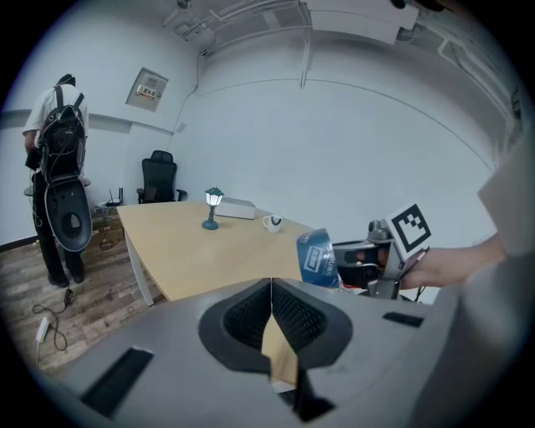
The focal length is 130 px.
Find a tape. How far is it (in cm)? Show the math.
Position in the image: (316, 257)
Edges: (298, 264), (335, 256)
Size in pixels = √((335 − 298)² + (264 − 256)²) = 38 px
Real size ≈ 4.7 cm
Depth = focal length × real size ÷ size in pixels = 130 × 4.7 ÷ 38 = 16.1 cm
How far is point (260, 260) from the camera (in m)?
0.43
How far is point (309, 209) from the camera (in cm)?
101.9
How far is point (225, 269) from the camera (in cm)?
33.4
